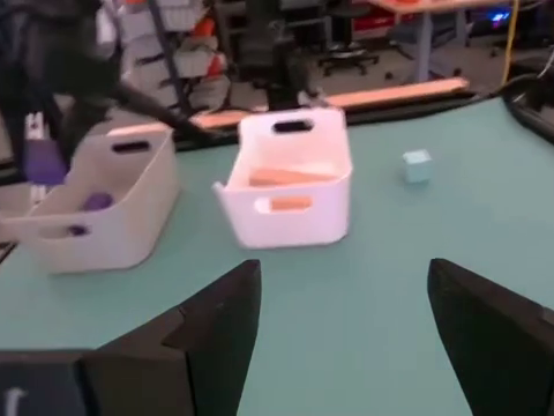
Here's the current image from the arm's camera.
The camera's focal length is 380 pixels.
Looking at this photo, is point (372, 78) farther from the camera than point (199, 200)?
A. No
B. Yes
B.
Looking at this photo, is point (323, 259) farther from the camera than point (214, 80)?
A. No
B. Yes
A.
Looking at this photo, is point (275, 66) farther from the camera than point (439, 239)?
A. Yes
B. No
A.
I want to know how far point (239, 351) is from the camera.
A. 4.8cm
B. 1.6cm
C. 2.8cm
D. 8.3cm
D.
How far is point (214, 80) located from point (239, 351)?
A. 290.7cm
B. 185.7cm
A.
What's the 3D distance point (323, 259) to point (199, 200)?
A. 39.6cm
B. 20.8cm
B.
